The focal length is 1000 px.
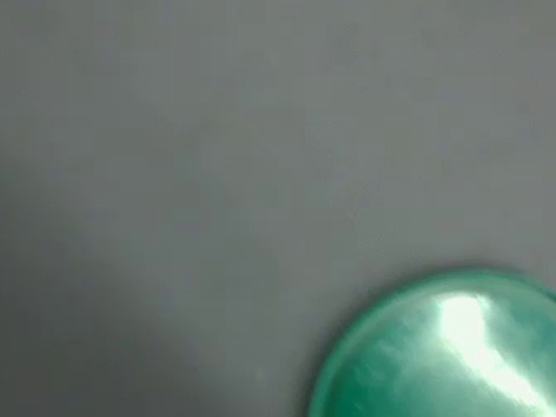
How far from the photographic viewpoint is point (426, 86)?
263mm

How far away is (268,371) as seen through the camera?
267mm

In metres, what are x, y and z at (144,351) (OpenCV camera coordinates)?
(-0.035, 0.038, 0.263)

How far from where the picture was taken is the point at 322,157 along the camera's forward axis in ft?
0.861

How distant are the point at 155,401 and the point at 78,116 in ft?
0.252

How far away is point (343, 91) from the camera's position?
0.858 feet

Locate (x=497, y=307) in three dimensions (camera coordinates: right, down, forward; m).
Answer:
(0.060, 0.027, 0.270)

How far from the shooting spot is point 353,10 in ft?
0.853

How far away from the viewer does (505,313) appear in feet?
0.888

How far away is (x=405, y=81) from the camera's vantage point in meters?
0.263

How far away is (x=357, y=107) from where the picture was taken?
0.861 feet

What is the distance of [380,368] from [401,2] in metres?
0.097

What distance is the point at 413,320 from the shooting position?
269 millimetres

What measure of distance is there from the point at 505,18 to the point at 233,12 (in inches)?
2.79

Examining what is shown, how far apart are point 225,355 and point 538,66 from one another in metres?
0.113

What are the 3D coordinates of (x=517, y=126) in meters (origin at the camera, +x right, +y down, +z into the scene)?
(0.064, -0.022, 0.267)

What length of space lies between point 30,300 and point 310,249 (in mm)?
74

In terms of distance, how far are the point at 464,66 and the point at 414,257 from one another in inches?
2.04
